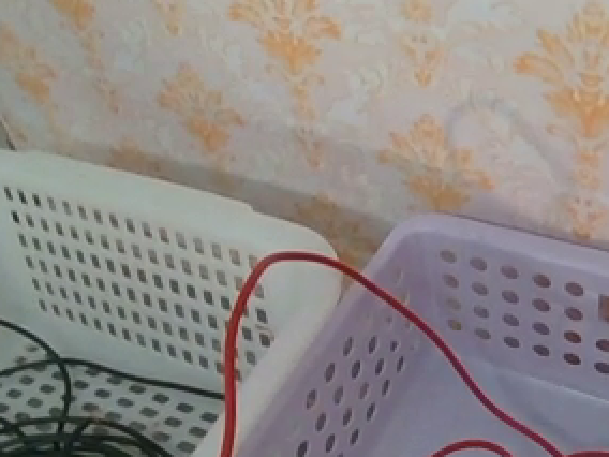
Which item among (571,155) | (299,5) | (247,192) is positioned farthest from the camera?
(247,192)

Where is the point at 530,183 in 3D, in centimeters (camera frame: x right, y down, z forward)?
(9.6, -1.9, 34.9)

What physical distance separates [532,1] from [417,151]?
0.100 m

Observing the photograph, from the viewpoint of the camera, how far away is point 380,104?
0.374 m

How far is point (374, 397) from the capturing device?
36.8cm

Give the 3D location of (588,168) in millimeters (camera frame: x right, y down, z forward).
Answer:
(113, -24, 326)

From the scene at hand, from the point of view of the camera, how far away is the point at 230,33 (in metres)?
0.403

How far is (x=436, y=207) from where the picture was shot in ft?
1.291

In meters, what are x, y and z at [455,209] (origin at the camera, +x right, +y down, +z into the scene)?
(0.071, -0.009, 0.387)

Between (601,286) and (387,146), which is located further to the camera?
(387,146)

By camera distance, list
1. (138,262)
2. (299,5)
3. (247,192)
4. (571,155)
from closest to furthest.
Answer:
(571,155)
(299,5)
(138,262)
(247,192)

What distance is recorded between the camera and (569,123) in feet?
1.042

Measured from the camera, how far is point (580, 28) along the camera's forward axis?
290mm

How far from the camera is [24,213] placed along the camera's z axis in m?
0.449

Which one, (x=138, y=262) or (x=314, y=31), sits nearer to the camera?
(x=314, y=31)

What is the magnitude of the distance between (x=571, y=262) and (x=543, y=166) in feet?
0.137

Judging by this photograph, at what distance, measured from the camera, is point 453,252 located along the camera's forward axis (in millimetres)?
370

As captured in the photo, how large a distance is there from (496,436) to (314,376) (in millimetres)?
100

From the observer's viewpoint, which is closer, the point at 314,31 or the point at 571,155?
the point at 571,155

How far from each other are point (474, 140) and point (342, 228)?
0.111m

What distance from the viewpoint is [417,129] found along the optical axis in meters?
0.370

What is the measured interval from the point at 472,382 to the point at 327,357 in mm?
72

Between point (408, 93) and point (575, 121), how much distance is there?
7.5 centimetres
